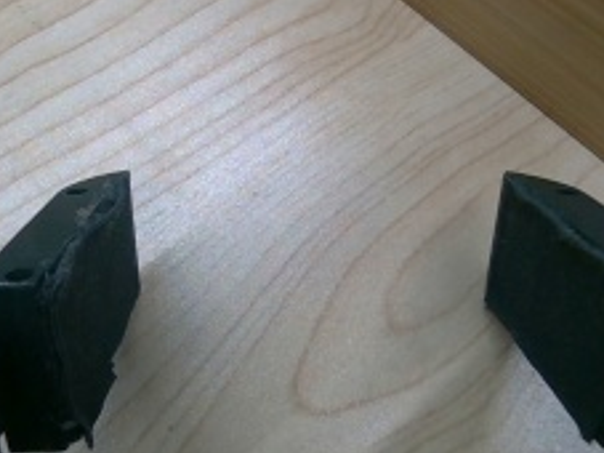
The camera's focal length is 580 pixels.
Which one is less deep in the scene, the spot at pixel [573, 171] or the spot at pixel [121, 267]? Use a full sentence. Of the spot at pixel [573, 171] and the spot at pixel [121, 267], the shallower in depth is the spot at pixel [121, 267].
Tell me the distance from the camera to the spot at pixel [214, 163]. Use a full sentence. The z-distance from the camera to the spot at pixel [214, 163] is 115mm.
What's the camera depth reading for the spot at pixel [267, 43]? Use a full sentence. The estimated depth of the spot at pixel [267, 43] from the camera is 129mm.
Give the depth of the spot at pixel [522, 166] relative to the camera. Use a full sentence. The camera depth at the spot at pixel [522, 166] is 119mm.
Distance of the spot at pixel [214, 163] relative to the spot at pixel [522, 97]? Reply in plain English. Straight-line distance, the spot at pixel [522, 97] to the spot at pixel [214, 163]: 68mm.
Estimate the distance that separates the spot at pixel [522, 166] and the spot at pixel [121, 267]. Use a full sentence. The spot at pixel [522, 166] and the spot at pixel [121, 267] sit about 81mm from each other.
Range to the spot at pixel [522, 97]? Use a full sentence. From where the picture was taken, the spot at pixel [522, 97] is about 126mm away.
